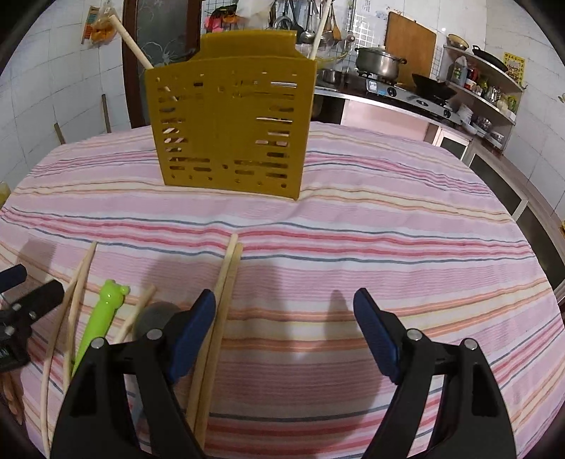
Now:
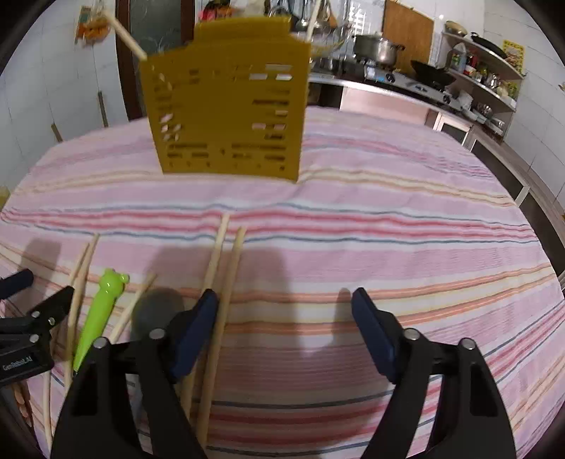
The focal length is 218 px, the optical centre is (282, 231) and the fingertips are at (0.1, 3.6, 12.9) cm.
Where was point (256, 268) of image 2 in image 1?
[255, 286]
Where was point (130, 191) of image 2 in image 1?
[131, 202]
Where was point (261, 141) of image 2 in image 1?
[263, 158]
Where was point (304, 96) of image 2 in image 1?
[308, 115]
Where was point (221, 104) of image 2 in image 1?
[225, 120]
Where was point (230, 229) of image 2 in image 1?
[230, 245]
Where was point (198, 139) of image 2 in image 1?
[201, 154]
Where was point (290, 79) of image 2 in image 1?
[294, 97]
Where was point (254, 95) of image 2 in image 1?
[258, 112]
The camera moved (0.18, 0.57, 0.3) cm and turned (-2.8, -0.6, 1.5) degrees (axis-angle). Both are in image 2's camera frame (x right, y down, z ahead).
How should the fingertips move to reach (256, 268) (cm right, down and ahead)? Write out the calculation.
Match in image 1: (255, 286)
Lens distortion: small
Corrected for the turn = (255, 286) rotated by (2.8, 0.6, -1.5) degrees = (259, 275)
Disparity in y = 275 − 268 = 7 px, too small to triangulate
Depth by eye ≈ 13.5 cm
Right of the camera = (x − centre x) × depth / focal length = (256 − 282) × 13.5 / 218 = -1.6 cm
Down from the camera = (y − centre y) × depth / focal length = (268 − 231) × 13.5 / 218 = 2.3 cm
From the fingertips = (right, down, depth) − fingertips = (-1.6, 2.3, 13.5) − (0.1, 3.6, 12.9) = (-1.7, -1.3, 0.6) cm
Would closing now pinch that exact spot? maybe
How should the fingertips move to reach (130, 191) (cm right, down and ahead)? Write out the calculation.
Match in image 1: (131, 202)
Lens distortion: too large to triangulate
Depth by eye ≈ 18.1 cm
Right of the camera ≈ -15.7 cm
Down from the camera ≈ -4.1 cm
From the fingertips = (right, down, depth) − fingertips = (-15.7, -4.1, 18.1) − (0.1, 3.6, 12.9) = (-15.8, -7.7, 5.2) cm
Would closing now pinch that exact spot? no
